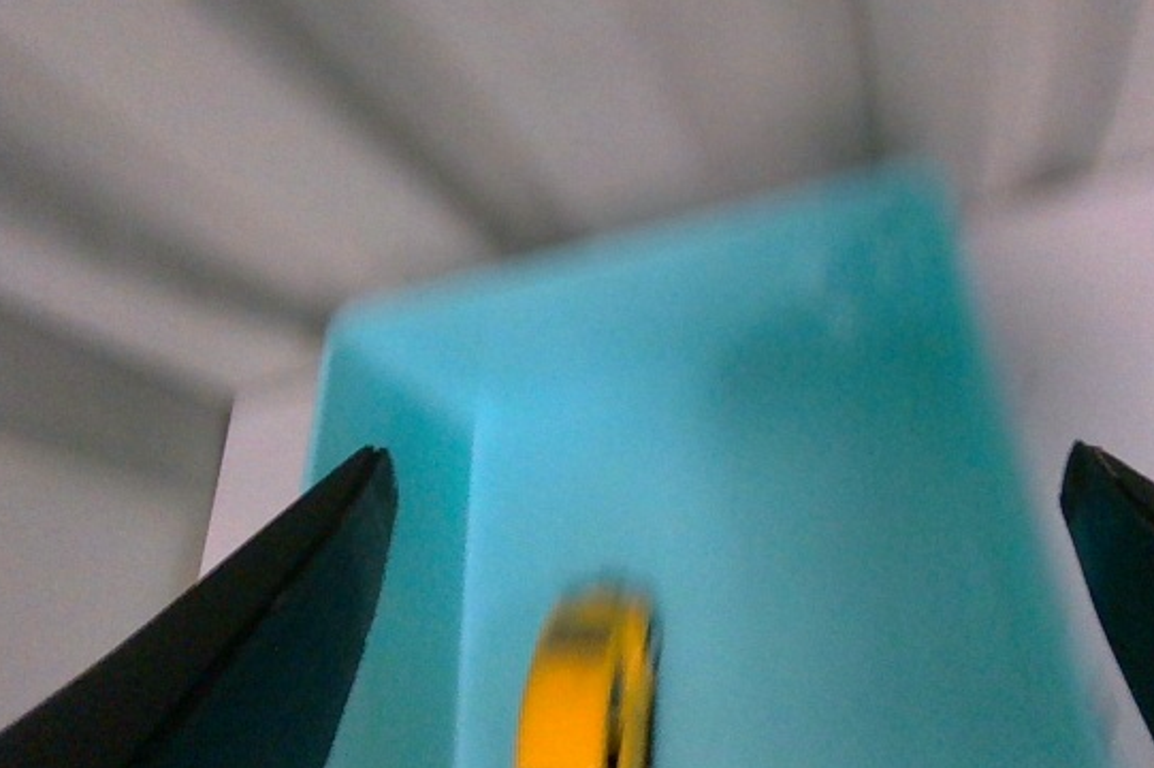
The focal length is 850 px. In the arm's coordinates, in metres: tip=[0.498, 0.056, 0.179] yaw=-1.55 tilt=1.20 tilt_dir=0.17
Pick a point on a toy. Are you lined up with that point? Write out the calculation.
Toy: at (589, 688)
Where the gripper would land if lowered vertically: (904, 755)
Error right in the image ≈ -0.094 m
Error up in the image ≈ 0.016 m
Image right, in the arm's axes = (cos(yaw), sin(yaw)) = (cos(-1.55), sin(-1.55)) = (0.021, -1.000)
Image up, in the arm's axes = (-sin(yaw), cos(yaw)) = (1.000, 0.021)
Move = error right × image right + error up × image up = -0.094 × (0.021, -1.000) + 0.016 × (1.000, 0.021) = (0.014, 0.094) m
New position = tip + move = (0.498, 0.056) + (0.014, 0.094) = (0.512, 0.150) m
Length of the move = √(0.014² + 0.094²) = 0.095 m
Lined up (within 0.02 m)? 0.095 ≥ 0.02, so no
